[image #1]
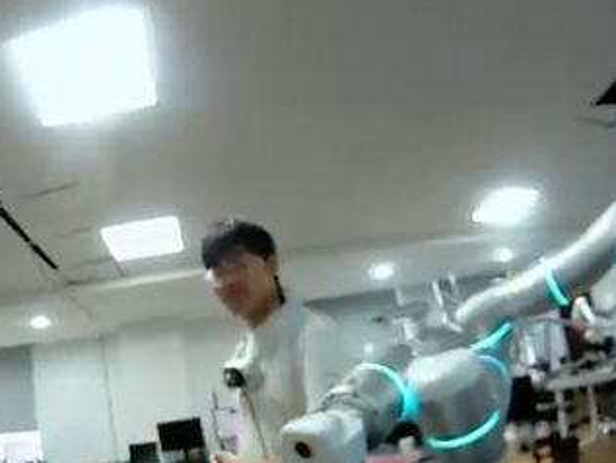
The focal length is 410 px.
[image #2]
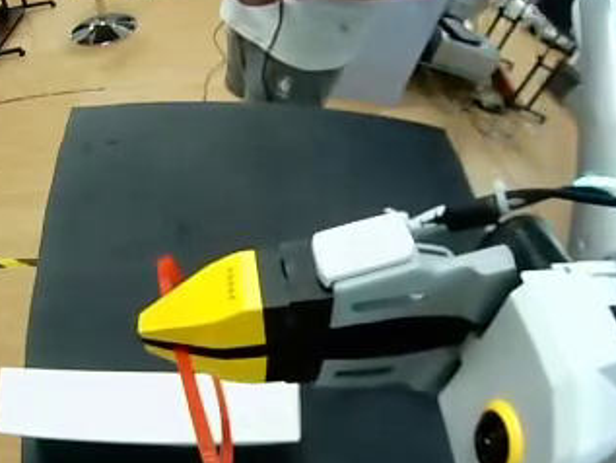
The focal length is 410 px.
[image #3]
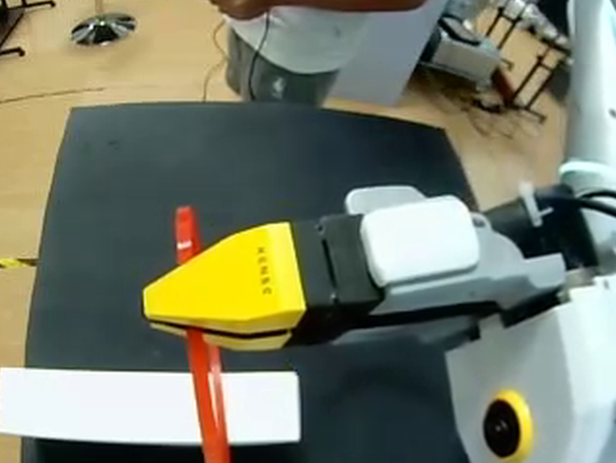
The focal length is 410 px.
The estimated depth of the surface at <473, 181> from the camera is 1.96 metres.
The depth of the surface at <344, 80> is 1.87 metres.
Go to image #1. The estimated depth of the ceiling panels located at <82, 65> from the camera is 1.46 metres.
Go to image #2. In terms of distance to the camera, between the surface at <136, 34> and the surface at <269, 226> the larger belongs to the surface at <136, 34>.
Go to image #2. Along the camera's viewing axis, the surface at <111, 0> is 2.14 metres out.
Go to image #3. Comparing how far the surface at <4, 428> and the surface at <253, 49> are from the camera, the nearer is the surface at <4, 428>.
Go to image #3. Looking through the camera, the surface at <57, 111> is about 1.56 metres away.
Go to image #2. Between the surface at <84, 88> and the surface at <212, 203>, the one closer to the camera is the surface at <212, 203>.
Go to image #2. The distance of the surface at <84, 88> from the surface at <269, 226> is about 1.63 metres.
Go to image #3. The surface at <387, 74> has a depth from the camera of 1.85 metres.
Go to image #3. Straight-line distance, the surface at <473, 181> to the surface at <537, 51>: 2.55 metres.
